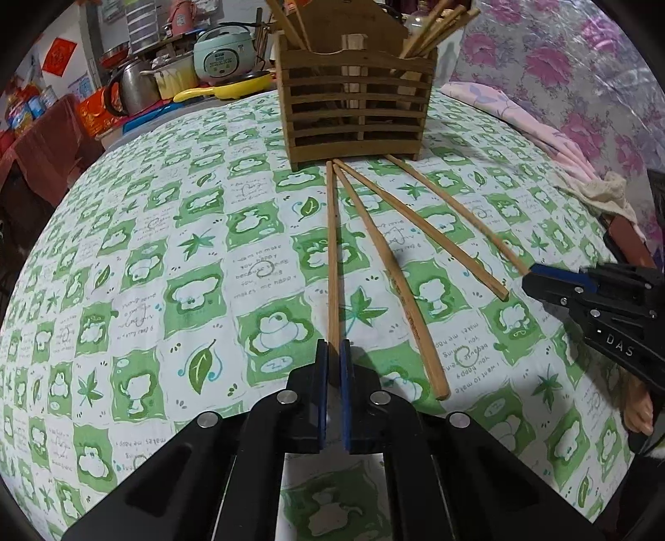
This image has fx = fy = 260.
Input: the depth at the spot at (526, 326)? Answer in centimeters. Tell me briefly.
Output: I'd estimate 13.4 cm.
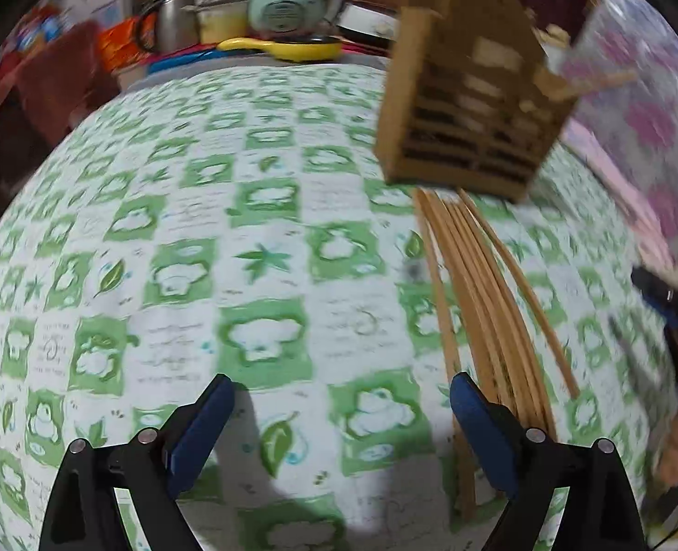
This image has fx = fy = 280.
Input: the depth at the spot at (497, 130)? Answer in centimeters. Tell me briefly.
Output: I'd estimate 17.0 cm.
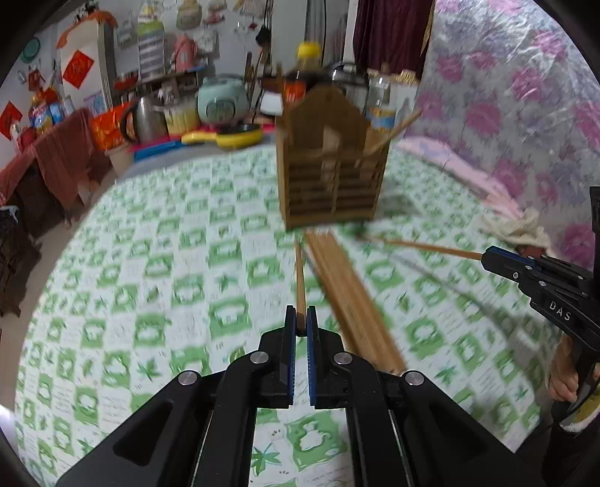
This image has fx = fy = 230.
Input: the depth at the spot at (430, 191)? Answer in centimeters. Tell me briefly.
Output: I'd estimate 43.9 cm.
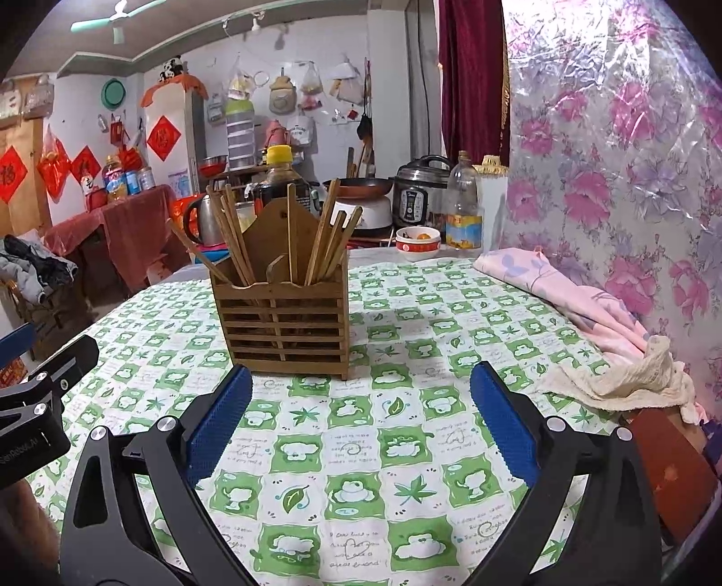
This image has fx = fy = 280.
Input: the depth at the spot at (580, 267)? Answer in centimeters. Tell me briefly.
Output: I'd estimate 41.6 cm.
